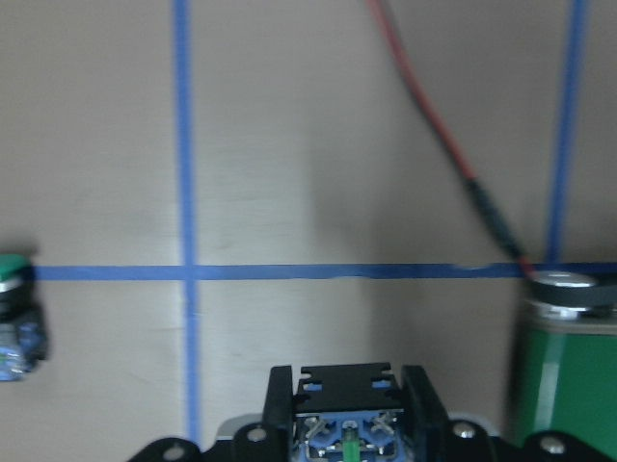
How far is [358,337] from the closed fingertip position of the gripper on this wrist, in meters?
0.147

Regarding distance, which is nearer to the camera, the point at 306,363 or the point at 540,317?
the point at 540,317

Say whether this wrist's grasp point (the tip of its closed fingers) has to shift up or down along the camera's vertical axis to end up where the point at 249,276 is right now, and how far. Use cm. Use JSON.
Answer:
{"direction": "up", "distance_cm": 2.8}

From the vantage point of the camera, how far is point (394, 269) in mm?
297

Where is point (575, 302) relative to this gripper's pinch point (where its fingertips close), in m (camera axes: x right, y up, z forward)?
(0.120, 0.022, 0.063)

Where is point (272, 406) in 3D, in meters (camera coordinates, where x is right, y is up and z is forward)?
(-0.011, -0.050, 0.129)

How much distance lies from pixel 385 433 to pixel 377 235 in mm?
167

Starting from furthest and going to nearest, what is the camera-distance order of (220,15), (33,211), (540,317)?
(33,211) > (220,15) > (540,317)

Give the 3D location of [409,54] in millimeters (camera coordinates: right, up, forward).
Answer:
(60, 110, 275)

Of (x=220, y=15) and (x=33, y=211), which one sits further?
(x=33, y=211)

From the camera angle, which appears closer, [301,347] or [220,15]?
[220,15]

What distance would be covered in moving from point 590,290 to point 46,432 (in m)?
0.363

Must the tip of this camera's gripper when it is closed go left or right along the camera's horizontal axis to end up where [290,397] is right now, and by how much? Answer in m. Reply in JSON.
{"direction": "left", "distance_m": 0.019}

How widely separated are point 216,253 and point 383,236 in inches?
4.37

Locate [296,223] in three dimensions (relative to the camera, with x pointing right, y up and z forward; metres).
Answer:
(-0.010, 0.006, 0.293)

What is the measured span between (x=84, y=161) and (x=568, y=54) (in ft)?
1.022

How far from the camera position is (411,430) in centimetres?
13.9

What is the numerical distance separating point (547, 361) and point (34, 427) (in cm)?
34.2

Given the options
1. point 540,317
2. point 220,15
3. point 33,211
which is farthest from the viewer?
point 33,211

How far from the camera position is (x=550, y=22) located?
270 mm

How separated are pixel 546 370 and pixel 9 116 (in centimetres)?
35.3

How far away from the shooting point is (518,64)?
0.275m

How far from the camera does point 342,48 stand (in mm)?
275

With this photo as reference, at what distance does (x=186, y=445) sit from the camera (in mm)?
107

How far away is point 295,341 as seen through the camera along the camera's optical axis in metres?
0.306

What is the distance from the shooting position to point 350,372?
0.517ft

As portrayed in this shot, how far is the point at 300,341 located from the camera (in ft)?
1.004
